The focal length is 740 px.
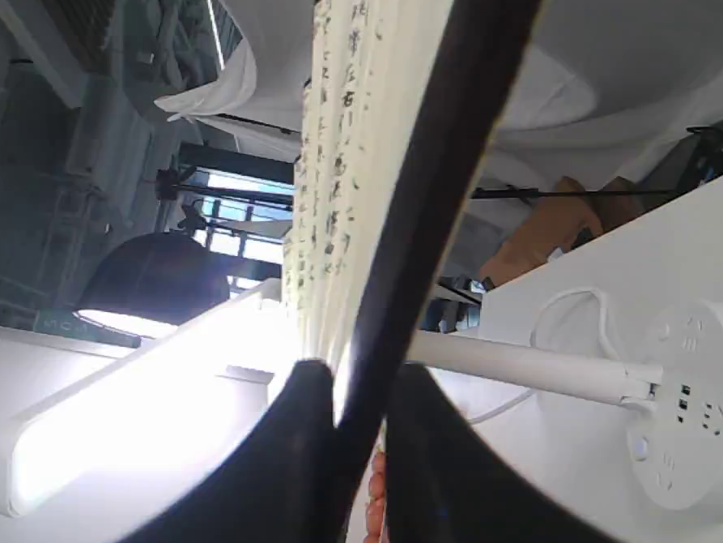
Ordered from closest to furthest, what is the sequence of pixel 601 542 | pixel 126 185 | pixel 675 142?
pixel 601 542 → pixel 675 142 → pixel 126 185

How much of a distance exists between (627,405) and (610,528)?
157mm

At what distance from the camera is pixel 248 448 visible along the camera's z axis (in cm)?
8.7

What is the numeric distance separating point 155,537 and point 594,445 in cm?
67.5

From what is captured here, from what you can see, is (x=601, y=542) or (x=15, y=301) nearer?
(x=601, y=542)

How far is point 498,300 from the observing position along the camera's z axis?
3.606ft

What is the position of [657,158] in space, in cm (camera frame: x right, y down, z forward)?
(87.6, -33.6, 218.2)

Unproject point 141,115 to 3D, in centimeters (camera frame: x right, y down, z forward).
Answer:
(-184.7, -130.8, 613.4)

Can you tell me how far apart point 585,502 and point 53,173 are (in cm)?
529.1

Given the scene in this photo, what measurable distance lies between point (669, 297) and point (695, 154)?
5.368 feet

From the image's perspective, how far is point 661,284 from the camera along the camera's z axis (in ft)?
1.991

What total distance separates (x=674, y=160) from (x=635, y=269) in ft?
5.426

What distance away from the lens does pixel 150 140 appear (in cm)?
637.1

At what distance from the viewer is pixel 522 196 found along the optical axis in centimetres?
250.8

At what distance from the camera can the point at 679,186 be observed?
2.108 meters

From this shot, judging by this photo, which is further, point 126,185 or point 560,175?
point 126,185

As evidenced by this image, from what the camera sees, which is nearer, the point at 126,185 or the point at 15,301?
the point at 15,301

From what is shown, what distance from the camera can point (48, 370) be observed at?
13.515 feet

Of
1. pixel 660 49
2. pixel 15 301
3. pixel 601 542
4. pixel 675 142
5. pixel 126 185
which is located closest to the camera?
pixel 601 542

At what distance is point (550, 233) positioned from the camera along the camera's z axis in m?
2.392

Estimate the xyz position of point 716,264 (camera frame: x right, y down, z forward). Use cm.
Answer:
(25.4, -0.5, 53.1)

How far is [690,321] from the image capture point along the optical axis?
49.7cm

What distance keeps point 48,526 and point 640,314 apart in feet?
12.627
